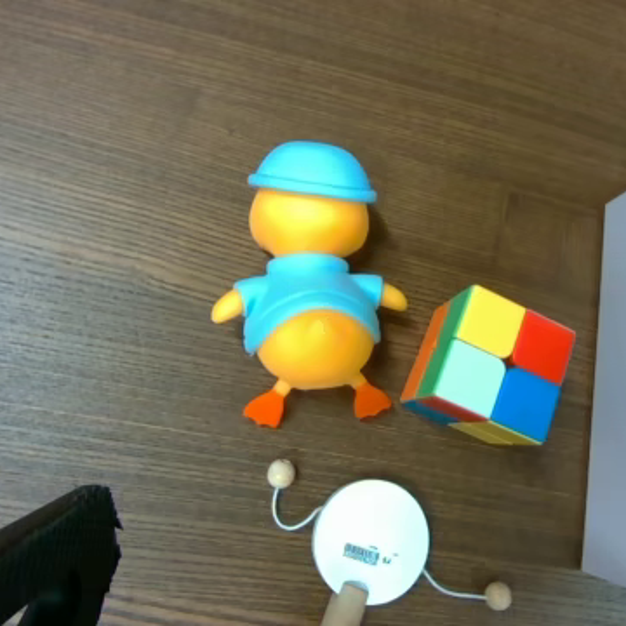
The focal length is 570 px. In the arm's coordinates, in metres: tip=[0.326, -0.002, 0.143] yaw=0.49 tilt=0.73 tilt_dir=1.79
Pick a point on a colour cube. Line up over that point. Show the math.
Colour cube: pixel (489, 364)
Where the gripper would land: (300, 474)
Offset right in the image ≈ 0.066 m
Offset up in the image ≈ 0.044 m
Image right, in the arm's axes = (cos(yaw), sin(yaw)) = (cos(0.49), sin(0.49)) = (0.882, 0.471)
Image up, in the arm's axes = (-sin(yaw), cos(yaw)) = (-0.471, 0.882)
Move = offset right × image right + offset up × image up = 0.066 × (0.882, 0.471) + 0.044 × (-0.471, 0.882) = (0.037, 0.070) m
Target = tip + move = (0.326, -0.002) + (0.037, 0.070) = (0.363, 0.068) m
Length of the move = √(0.037² + 0.070²) = 0.079 m
Already lined up (within 0.02 m)? 0.079 ≥ 0.02, so no
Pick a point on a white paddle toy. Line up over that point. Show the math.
White paddle toy: pixel (372, 543)
Where the gripper would land: (300, 474)
Offset right in the image ≈ 0.030 m
Offset up in the image ≈ -0.027 m
Image right, in the arm's axes = (cos(yaw), sin(yaw)) = (cos(0.49), sin(0.49)) = (0.882, 0.471)
Image up, in the arm's axes = (-sin(yaw), cos(yaw)) = (-0.471, 0.882)
Move = offset right × image right + offset up × image up = 0.030 × (0.882, 0.471) + (-0.027) × (-0.471, 0.882) = (0.039, -0.010) m
Target = tip + move = (0.326, -0.002) + (0.039, -0.010) = (0.365, -0.012) m
Length of the move = √(0.039² + (-0.010)²) = 0.040 m
Already lined up (within 0.02 m)? 0.040 ≥ 0.02, so no
